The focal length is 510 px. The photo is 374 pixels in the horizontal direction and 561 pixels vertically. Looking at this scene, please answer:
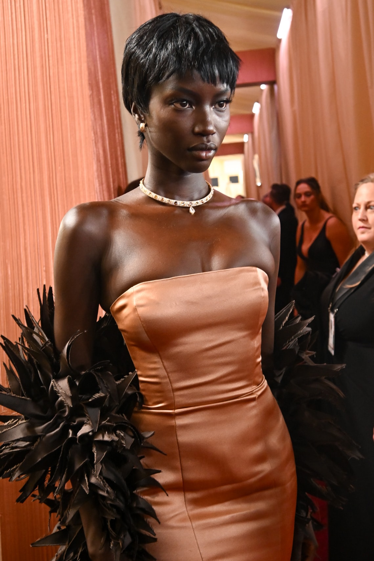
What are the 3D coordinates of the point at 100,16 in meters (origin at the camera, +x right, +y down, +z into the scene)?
(-0.30, -0.91, 1.75)

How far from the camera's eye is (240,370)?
37.0 inches

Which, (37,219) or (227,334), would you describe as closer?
(227,334)

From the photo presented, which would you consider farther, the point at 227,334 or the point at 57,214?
the point at 57,214

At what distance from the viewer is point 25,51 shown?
4.76ft

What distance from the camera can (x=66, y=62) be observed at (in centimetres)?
148

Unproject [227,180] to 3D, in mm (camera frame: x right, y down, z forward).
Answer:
(158, -396, 2018)

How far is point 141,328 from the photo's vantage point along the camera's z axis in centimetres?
89

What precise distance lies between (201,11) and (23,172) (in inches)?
40.4

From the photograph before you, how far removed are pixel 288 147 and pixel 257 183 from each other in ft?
0.61

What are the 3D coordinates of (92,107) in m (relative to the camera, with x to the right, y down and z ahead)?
(-0.28, -0.52, 1.53)

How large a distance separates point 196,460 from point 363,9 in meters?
1.52

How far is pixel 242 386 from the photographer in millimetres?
948

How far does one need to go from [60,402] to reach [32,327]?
0.71 feet

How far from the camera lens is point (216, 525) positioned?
884 millimetres

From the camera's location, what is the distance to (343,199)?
1854mm

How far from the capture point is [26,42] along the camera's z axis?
4.77 feet

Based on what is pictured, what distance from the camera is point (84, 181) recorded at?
151 centimetres

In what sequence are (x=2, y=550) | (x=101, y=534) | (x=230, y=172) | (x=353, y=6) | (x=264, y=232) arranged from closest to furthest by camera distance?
(x=101, y=534)
(x=264, y=232)
(x=2, y=550)
(x=353, y=6)
(x=230, y=172)

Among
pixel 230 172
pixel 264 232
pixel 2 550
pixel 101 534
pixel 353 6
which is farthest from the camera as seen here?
pixel 230 172

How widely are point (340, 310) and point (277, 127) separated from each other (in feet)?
2.58

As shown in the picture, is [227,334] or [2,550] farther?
[2,550]

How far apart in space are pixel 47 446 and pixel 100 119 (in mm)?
1142
